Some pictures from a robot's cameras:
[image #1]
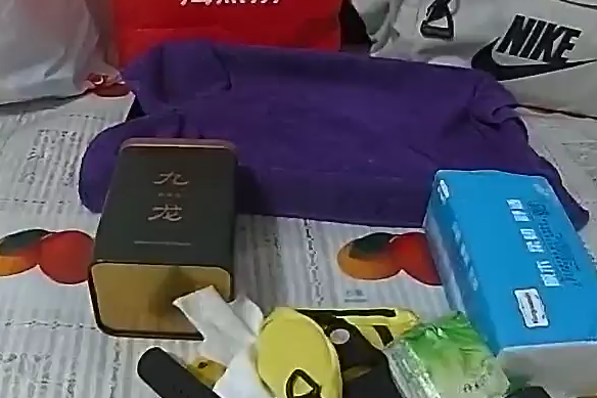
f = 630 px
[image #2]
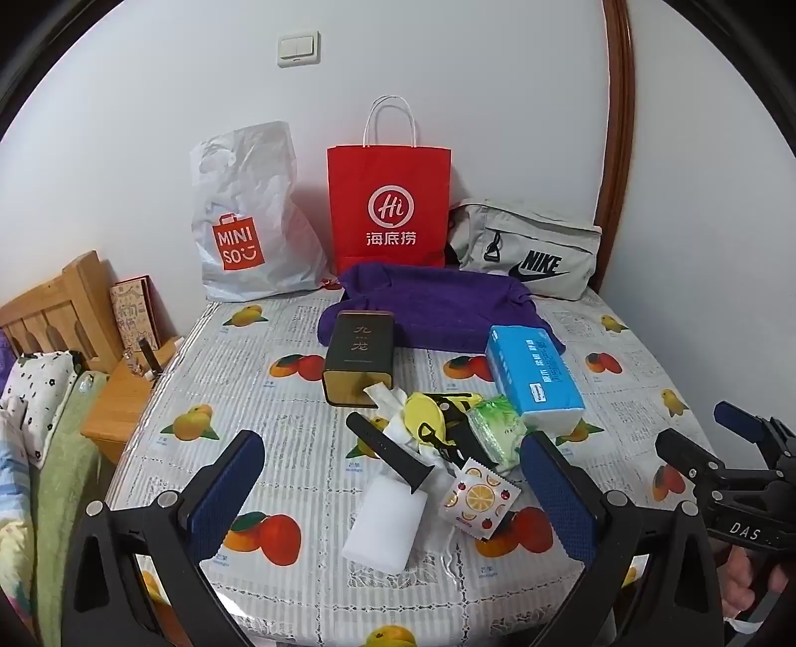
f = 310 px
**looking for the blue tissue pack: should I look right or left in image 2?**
right

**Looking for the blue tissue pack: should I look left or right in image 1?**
right

